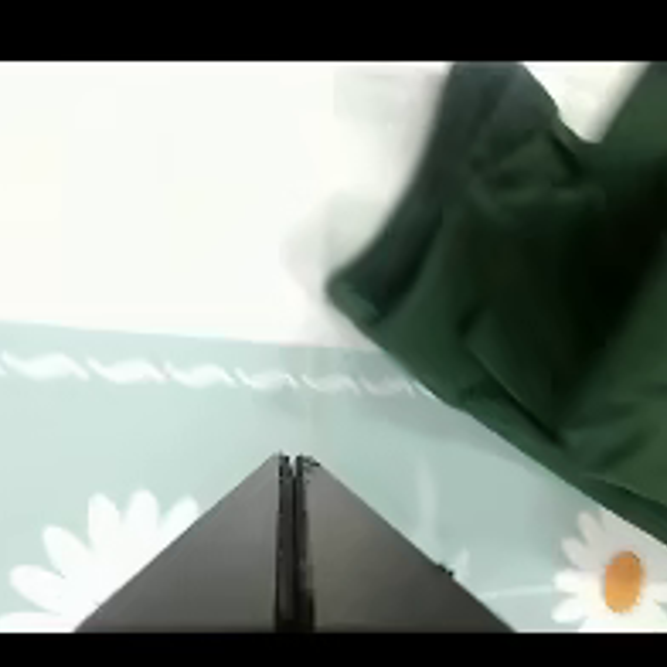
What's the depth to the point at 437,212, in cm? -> 43.0 cm.
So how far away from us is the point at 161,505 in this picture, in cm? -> 35.8 cm.
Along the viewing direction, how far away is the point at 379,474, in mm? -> 419 mm.
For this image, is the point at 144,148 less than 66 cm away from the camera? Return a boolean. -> True
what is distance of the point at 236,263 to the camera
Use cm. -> 38.1 cm.
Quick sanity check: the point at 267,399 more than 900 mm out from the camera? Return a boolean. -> False
